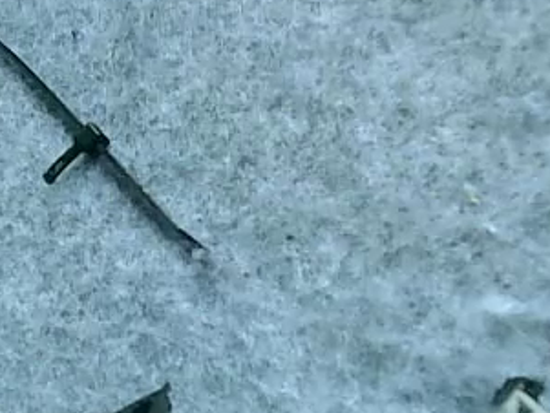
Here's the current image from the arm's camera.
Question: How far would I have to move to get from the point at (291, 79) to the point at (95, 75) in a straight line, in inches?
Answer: roughly 1.6 in

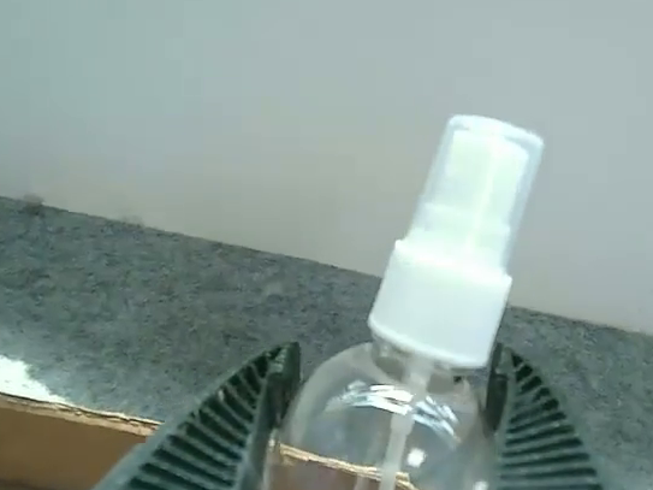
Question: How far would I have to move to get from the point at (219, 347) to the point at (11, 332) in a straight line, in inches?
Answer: roughly 3.5 in

